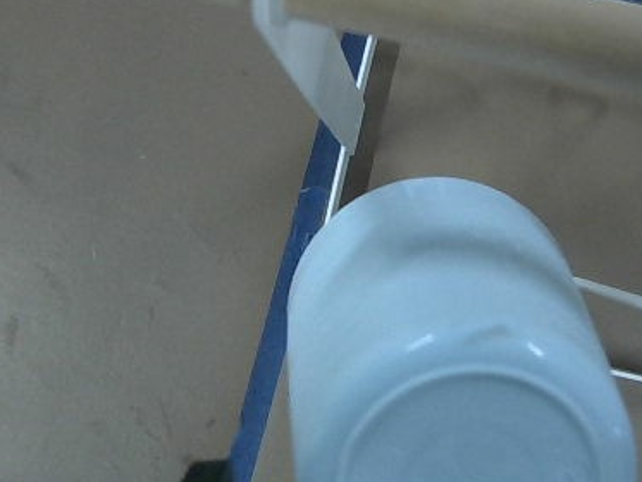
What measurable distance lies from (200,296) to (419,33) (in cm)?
19.7

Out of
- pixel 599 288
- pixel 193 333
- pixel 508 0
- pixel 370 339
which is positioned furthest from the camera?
pixel 193 333

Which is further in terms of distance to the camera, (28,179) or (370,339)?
(28,179)

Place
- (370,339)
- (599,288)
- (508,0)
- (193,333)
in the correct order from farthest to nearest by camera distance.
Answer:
(193,333) → (599,288) → (370,339) → (508,0)

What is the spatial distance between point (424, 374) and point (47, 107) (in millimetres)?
229

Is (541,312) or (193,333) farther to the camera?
(193,333)

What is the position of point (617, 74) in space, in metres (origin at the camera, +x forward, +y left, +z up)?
(0.115, -0.044, 0.025)

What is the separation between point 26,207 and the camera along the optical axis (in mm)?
309

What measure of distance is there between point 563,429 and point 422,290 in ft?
0.108

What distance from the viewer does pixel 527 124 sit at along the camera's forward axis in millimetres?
286

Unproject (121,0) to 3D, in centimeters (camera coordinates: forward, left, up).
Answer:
(30.7, 7.5, 9.1)

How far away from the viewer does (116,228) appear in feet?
1.000

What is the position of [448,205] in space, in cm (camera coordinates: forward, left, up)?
(17.6, -2.8, 0.8)

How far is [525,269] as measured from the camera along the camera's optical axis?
151 millimetres

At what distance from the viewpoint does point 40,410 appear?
0.306m

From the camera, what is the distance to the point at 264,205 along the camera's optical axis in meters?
0.298

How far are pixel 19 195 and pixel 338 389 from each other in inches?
8.43

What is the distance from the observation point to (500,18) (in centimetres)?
11.5

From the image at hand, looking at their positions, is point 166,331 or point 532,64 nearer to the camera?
point 532,64

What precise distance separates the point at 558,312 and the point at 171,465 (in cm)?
19.8

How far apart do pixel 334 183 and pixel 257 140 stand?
1.36 inches

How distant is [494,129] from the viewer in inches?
11.30

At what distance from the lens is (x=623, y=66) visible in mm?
113
